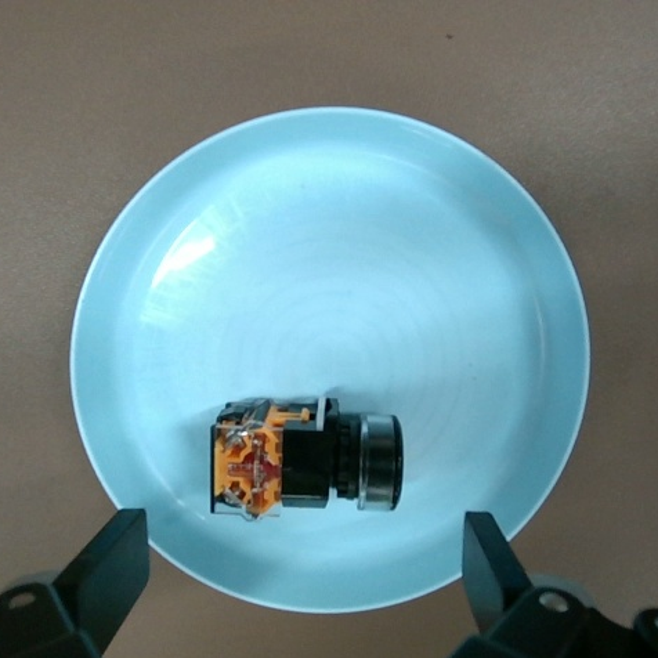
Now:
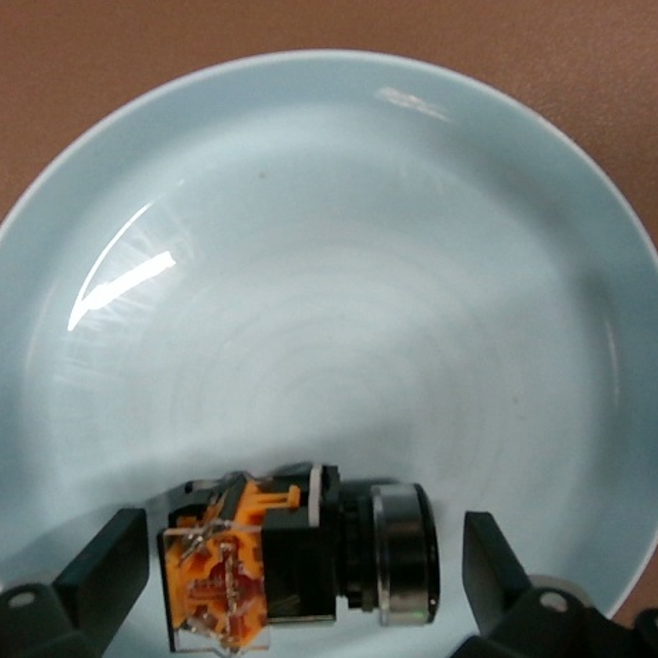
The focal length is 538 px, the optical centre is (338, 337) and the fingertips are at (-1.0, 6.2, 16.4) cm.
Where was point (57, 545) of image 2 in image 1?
[131, 447]
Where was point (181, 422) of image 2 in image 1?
[227, 358]
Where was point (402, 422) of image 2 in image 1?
[387, 373]
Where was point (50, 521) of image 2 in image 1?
[128, 426]
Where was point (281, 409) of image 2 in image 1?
[299, 355]
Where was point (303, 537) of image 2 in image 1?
[311, 438]
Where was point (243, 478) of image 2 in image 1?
[268, 403]
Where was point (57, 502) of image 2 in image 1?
[132, 412]
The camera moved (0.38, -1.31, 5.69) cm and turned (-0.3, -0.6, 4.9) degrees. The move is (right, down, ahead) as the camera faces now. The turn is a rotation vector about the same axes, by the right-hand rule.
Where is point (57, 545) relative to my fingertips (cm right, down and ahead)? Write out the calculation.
Match in image 1: (131, 447)
Lens distortion: small
Without the rotation = (131, 447) rotated by (0.3, 0.6, -4.9) degrees = (148, 461)
Disparity in x = 148 - 57 = 91 px
Pixels from centre = 148 - 338 = -190 px
Depth = (focal length * move right - pixels from centre * move ahead) / disparity = (538 * 0.38 - (-190) * 5.69) / 91 = (204.44 - (-1081.1)) / 91 = 1285.54 / 91 = 14.1 cm
Right of the camera = (x - centre x) * depth / focal length = (57 - 338) * 14.1 / 538 = -7.4 cm
Down from the camera = (y - centre y) * depth / focal length = (545 - 337) * 14.1 / 538 = 5.5 cm
From the fingertips = (right, down, depth) - fingertips = (-7.4, 5.5, 14.1) - (-1.0, 6.2, 16.4) = (-6.4, -0.7, -2.3) cm
Between the fingers? no
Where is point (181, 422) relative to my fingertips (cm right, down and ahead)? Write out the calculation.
Match in image 1: (227, 358)
Lens distortion: small
Without the rotation = (227, 358) rotated by (0.3, 0.6, -4.9) degrees = (235, 364)
Disparity in y = 364 - 422 = -58 px
Pixels from centre = 364 - 337 = 27 px
Depth = (focal length * move down - pixels from centre * move ahead) / disparity = (538 * (-1.31) - 27 * 5.69) / (-58) = (-704.78 - 153.63) / (-58) = -858.41 / (-58) = 14.8 cm
Right of the camera = (x - centre x) * depth / focal length = (181 - 338) * 14.8 / 538 = -4.3 cm
Down from the camera = (y - centre y) * depth / focal length = (422 - 337) * 14.8 / 538 = 2.3 cm
From the fingertips = (right, down, depth) - fingertips = (-4.3, 2.3, 14.8) - (-1.0, 6.2, 16.4) = (-3.3, -3.9, -1.6) cm
Between the fingers? no
